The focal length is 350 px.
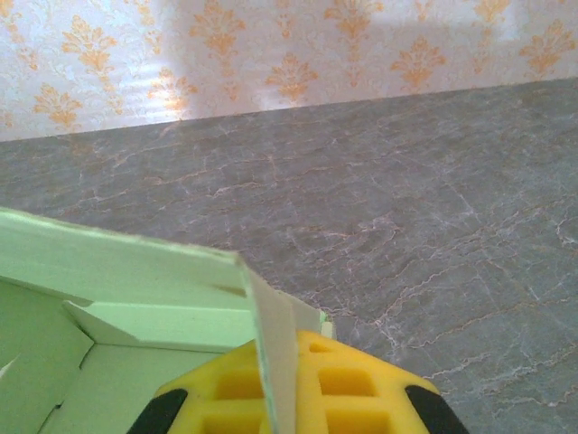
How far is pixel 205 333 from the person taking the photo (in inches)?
6.71

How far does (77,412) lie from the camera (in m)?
0.179

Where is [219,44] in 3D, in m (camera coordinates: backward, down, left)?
(-0.382, -0.184, 0.079)

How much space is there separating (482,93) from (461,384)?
34.7cm

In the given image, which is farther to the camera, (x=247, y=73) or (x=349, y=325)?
(x=247, y=73)

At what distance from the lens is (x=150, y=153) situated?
1.260 ft

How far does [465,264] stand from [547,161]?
0.486 ft

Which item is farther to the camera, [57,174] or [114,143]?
[114,143]

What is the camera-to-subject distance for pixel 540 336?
0.617 ft

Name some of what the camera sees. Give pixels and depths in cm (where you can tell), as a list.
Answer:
- paper box (135, 271)
- patterned wall (272, 54): 39.0 cm

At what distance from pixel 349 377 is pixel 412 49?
401 millimetres

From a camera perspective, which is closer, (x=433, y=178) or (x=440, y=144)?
(x=433, y=178)

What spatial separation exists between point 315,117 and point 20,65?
1.108ft

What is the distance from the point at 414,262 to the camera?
234mm

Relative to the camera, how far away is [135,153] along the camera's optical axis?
1.273ft

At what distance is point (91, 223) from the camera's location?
0.303 m

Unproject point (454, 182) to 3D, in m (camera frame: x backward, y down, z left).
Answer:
(-0.291, -0.026, -0.134)

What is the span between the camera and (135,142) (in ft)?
1.340
